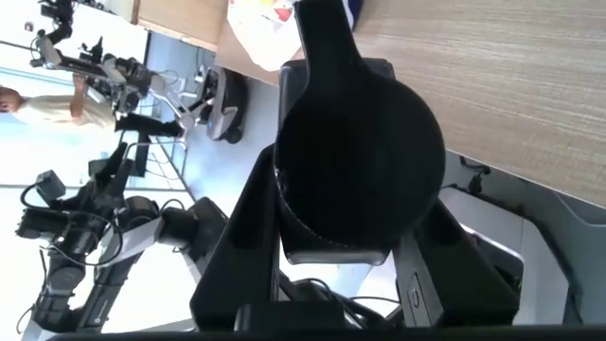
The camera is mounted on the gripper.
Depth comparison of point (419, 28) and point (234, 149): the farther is point (234, 149).
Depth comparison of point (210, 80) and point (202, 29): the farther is point (210, 80).
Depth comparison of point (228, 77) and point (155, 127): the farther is point (155, 127).
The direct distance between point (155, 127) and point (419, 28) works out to 3.4 meters.
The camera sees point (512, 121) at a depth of 0.3 meters.
